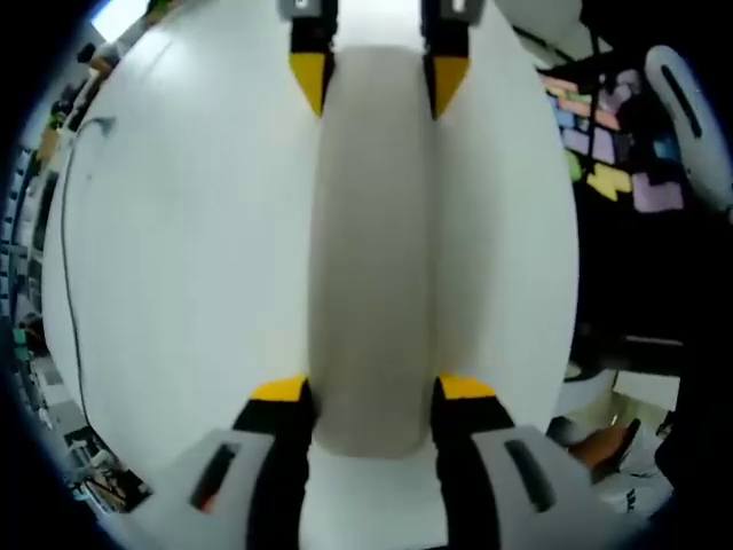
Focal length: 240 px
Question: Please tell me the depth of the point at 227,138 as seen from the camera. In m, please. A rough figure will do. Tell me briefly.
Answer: The range from the camera to the point at 227,138 is 0.13 m.

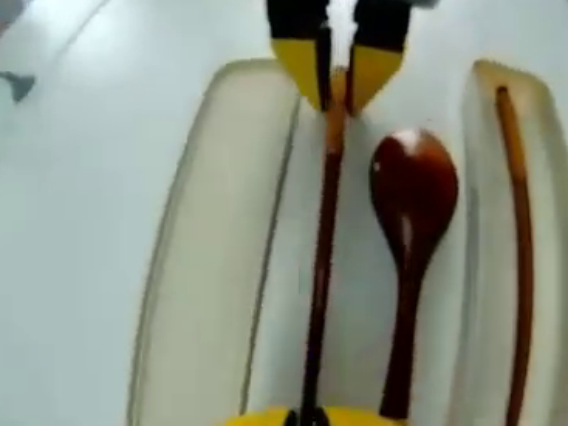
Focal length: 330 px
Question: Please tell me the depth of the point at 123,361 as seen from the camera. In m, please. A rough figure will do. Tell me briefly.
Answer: The range from the camera to the point at 123,361 is 0.13 m.

